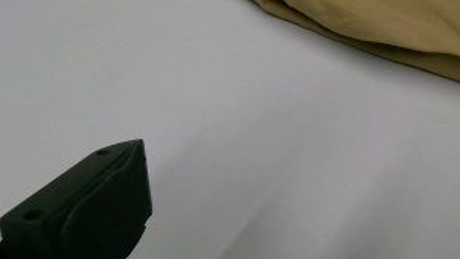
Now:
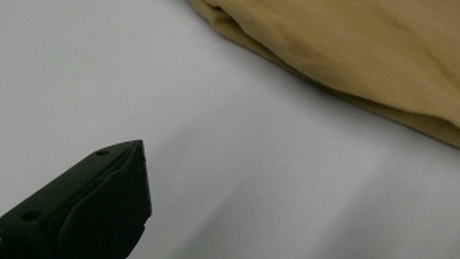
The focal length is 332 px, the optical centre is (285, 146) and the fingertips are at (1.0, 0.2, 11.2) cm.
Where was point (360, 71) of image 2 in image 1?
[384, 24]
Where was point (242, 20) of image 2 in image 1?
out of view
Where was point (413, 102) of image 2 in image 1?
[429, 44]
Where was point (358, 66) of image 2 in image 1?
[382, 20]
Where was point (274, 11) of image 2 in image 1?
out of view
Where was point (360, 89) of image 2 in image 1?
[385, 37]
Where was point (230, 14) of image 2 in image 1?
out of view
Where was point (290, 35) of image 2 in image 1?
[326, 1]
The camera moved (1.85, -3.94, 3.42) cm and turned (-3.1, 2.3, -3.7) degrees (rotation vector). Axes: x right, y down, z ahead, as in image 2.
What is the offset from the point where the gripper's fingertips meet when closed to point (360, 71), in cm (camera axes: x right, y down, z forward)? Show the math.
In image 1: (384, 24)
Lens distortion: small
Corrected for the turn = (384, 24) rotated by (3.1, -2.3, 3.7) degrees = (380, 11)
Shift in y = 11 - 71 = -60 px
Pixels from centre = 11 - 146 = -135 px
Depth = (focal length * move down - pixels from centre * move ahead) / shift = (332 * (-3.94) - (-135) * 3.42) / (-60) = (-1308.08 - (-461.7)) / (-60) = -846.38 / (-60) = 14.1 cm
Right of the camera = (x - centre x) * depth / focal length = (360 - 285) * 14.1 / 332 = 3.2 cm
Down from the camera = (y - centre y) * depth / focal length = (71 - 146) * 14.1 / 332 = -3.2 cm
From the fingertips = (right, down, depth) - fingertips = (3.2, -3.2, 14.1) - (1.0, 0.2, 11.2) = (2.2, -3.4, 2.9) cm
Is that point where the fingertips would close? no
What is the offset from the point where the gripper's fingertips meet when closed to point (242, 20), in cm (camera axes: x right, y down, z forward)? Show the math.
In image 1: out of view, so can't triangulate
Depth by eye: about 14.6 cm
Right of the camera = (x - centre x) * depth / focal length = (242 - 285) * 14.6 / 332 = -1.9 cm
Down from the camera = (y - centre y) * depth / focal length = (20 - 146) * 14.6 / 332 = -5.5 cm
From the fingertips = (right, down, depth) - fingertips = (-1.9, -5.5, 14.6) - (1.0, 0.2, 11.2) = (-2.9, -5.7, 3.4) cm
Is that point where the fingertips would close? no
